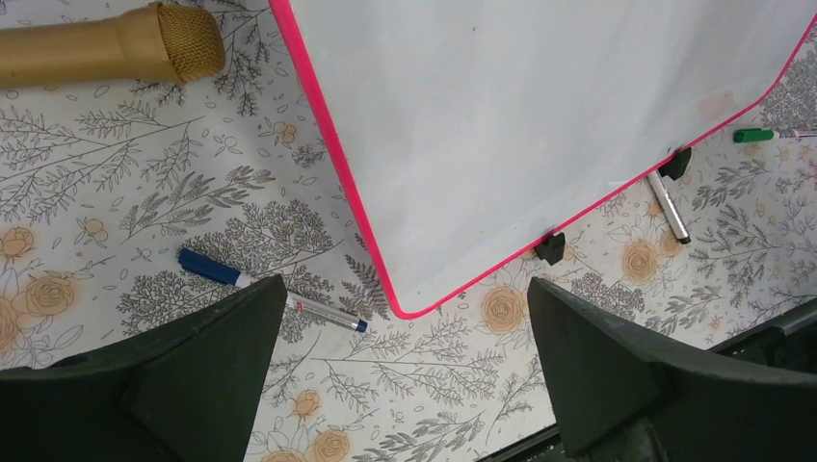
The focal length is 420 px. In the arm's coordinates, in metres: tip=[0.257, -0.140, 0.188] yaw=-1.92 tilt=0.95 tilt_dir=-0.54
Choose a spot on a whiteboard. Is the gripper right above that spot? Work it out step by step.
Whiteboard: pixel (500, 106)
Going straight down, the gripper lands at: (349, 270)
Gap right in the picture ≈ 0.062 m
Gap up in the picture ≈ 0.087 m
Picture right, in the arm's axes = (cos(yaw), sin(yaw)) = (cos(-1.92), sin(-1.92)) = (-0.342, -0.940)
Picture up, in the arm's axes = (-sin(yaw), cos(yaw)) = (0.940, -0.342)
Move = gap right × picture right + gap up × picture up = 0.062 × (-0.342, -0.940) + 0.087 × (0.940, -0.342) = (0.061, -0.088) m
New position = tip + move = (0.257, -0.140) + (0.061, -0.088) = (0.318, -0.228) m
Distance to move = √(0.061² + (-0.088)²) = 0.107 m
Lined up (within 0.02 m)? 0.107 ≥ 0.02, so no
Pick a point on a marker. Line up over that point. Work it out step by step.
Marker: pixel (194, 262)
Going straight down, the gripper lands at: (349, 270)
Gap right in the picture ≈ -0.108 m
Gap up in the picture ≈ 0.007 m
Picture right, in the arm's axes = (cos(yaw), sin(yaw)) = (cos(-1.92), sin(-1.92)) = (-0.342, -0.940)
Picture up, in the arm's axes = (-sin(yaw), cos(yaw)) = (0.940, -0.342)
Move = gap right × picture right + gap up × picture up = -0.108 × (-0.342, -0.940) + 0.007 × (0.940, -0.342) = (0.044, 0.099) m
New position = tip + move = (0.257, -0.140) + (0.044, 0.099) = (0.301, -0.041) m
Distance to move = √(0.044² + 0.099²) = 0.108 m
Lined up before the move (within 0.02 m)? 0.108 ≥ 0.02, so no
